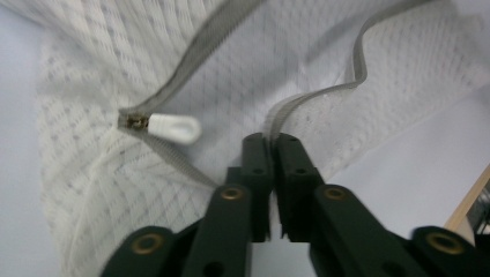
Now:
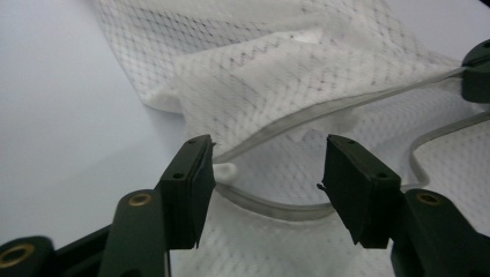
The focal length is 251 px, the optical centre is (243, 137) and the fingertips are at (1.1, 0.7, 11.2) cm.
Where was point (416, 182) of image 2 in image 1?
[353, 79]
